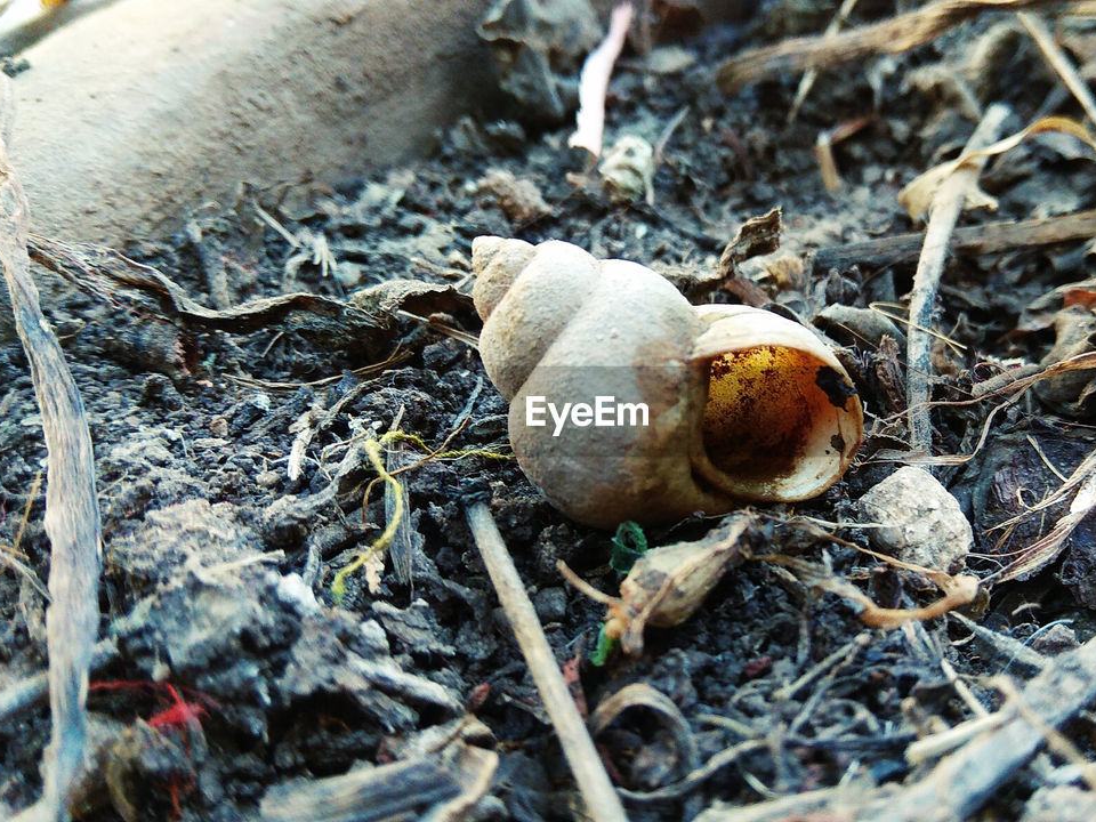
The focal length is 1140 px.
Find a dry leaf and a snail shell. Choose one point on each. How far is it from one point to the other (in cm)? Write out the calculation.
Dry leaf: at (667, 582), depth ≈ 8.6 cm
Snail shell: at (665, 365), depth ≈ 8.9 cm
Difference across the image ≈ 1.6 cm
Depth difference = 8.9 − 8.6 = 0.3 cm
Straight-line distance = √(difference across the image² + depth difference²) = √(1.6² + 0.3²) = 1.6 cm
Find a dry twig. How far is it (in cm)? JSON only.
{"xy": [1070, 686], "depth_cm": 8.6}
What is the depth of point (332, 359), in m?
0.12
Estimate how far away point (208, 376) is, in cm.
11.4
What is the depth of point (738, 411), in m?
0.10
